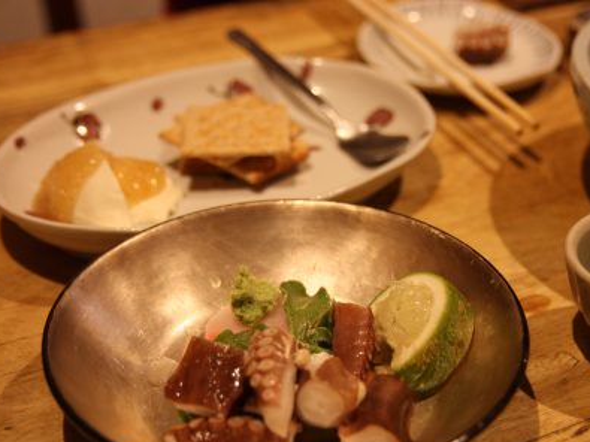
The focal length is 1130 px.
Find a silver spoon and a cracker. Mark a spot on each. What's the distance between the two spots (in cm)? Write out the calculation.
Silver spoon: at (342, 127), depth ≈ 54.0 cm
Cracker: at (235, 130), depth ≈ 50.7 cm
Gap in the image plane ≈ 4.8 cm
Depth gap = 54.0 - 50.7 = 3.3 cm
Total distance = √(gap in the image plane² + depth gap²) = √(4.8² + 3.3²) = 5.8 cm
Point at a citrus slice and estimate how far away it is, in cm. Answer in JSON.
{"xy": [423, 329], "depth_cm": 38.2}
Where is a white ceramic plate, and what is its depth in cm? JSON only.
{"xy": [188, 90], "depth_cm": 56.9}
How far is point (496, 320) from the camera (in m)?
0.386
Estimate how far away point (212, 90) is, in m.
0.573
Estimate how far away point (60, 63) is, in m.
0.631
